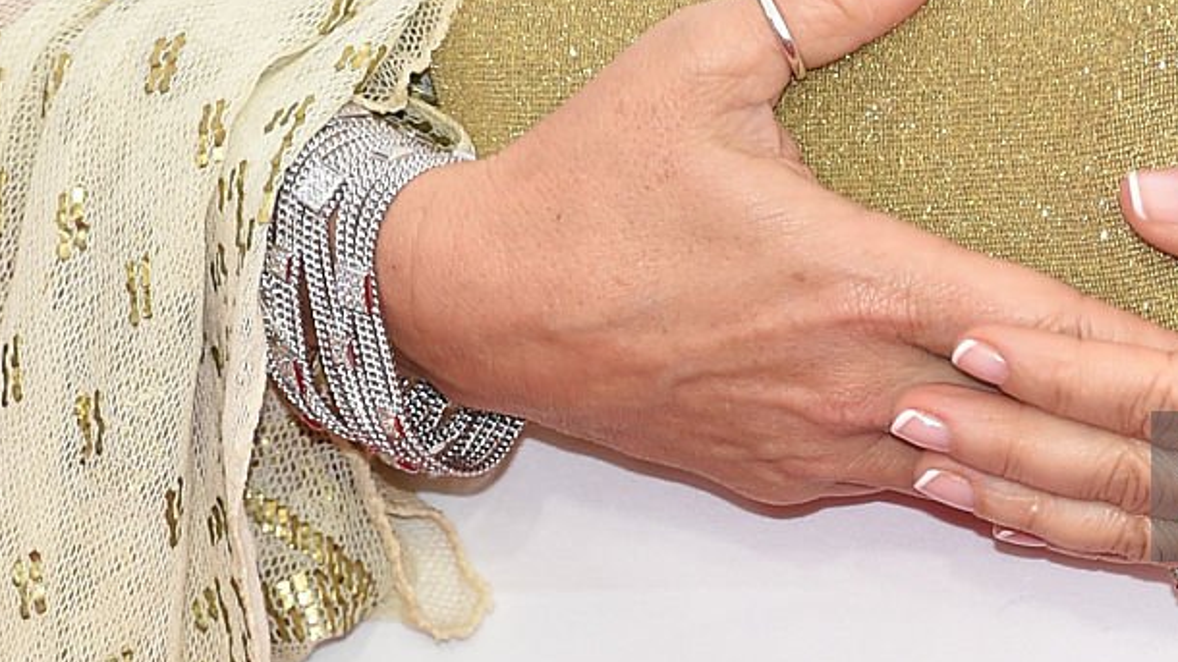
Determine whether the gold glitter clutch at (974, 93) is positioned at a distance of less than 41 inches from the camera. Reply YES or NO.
YES
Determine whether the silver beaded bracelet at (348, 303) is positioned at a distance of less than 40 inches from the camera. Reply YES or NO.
YES
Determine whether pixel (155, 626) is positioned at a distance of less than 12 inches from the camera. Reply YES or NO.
NO
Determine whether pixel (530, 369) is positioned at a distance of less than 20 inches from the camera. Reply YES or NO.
NO
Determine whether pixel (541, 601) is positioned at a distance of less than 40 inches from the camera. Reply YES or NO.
YES
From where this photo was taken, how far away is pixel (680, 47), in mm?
596 millimeters
